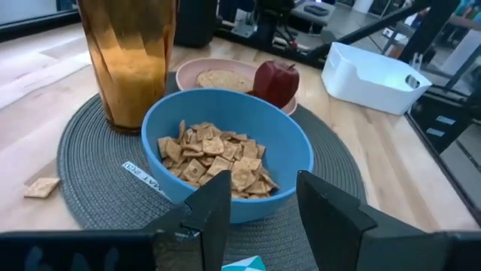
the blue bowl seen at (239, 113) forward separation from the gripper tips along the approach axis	177 millimetres
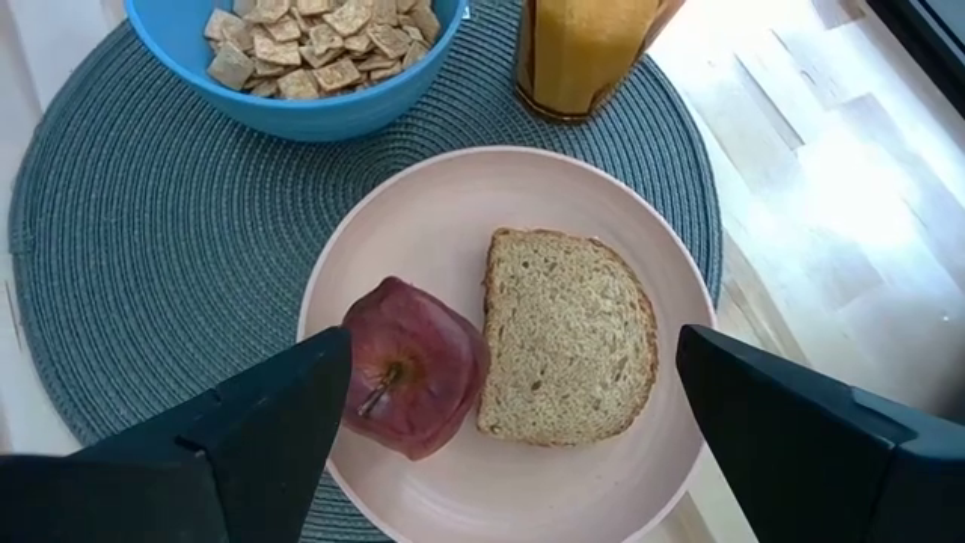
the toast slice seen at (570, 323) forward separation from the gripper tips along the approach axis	114 millimetres
